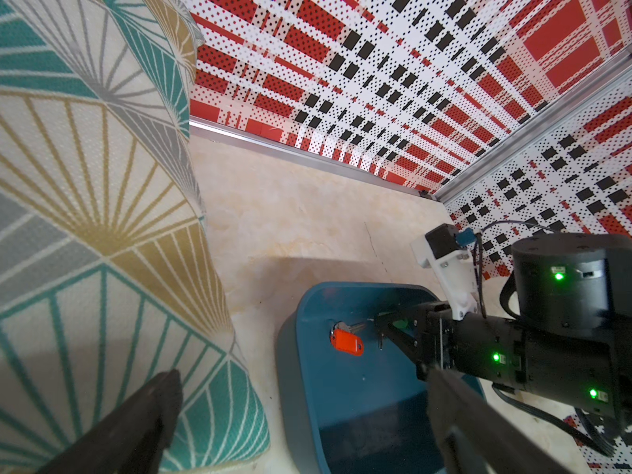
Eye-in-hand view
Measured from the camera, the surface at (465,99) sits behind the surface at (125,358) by 44cm.
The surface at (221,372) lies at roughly 14cm from the camera.
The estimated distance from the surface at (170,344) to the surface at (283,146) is 43cm.
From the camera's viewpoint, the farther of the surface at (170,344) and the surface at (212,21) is the surface at (212,21).
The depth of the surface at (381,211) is 54cm.
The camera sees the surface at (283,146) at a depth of 50cm.
